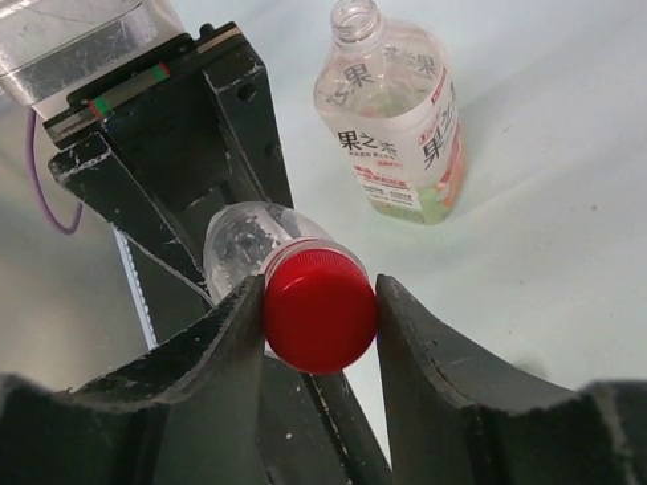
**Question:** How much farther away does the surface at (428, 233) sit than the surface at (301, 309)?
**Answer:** 32.7 centimetres

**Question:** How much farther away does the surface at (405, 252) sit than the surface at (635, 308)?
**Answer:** 7.5 centimetres

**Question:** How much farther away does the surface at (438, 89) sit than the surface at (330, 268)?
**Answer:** 17.6 centimetres

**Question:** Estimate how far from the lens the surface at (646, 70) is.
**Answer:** 44.7 centimetres

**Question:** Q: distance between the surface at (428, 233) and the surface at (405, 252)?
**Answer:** 2.7 centimetres

